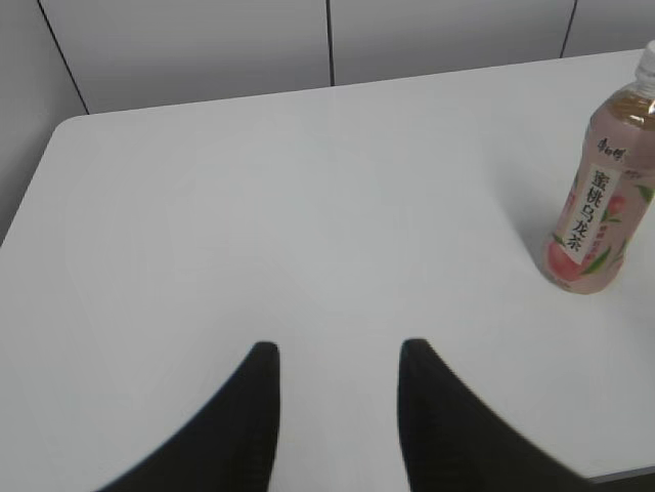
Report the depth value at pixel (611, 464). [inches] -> It's roughly 13.7 inches from the lens.
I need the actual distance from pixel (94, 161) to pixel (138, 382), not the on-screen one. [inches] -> I'd say 13.4 inches.
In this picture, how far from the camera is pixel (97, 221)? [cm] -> 55.7 centimetres or so.
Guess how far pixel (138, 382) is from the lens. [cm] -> Around 41.2 centimetres.
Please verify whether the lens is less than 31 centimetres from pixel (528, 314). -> no
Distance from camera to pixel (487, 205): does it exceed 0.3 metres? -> yes
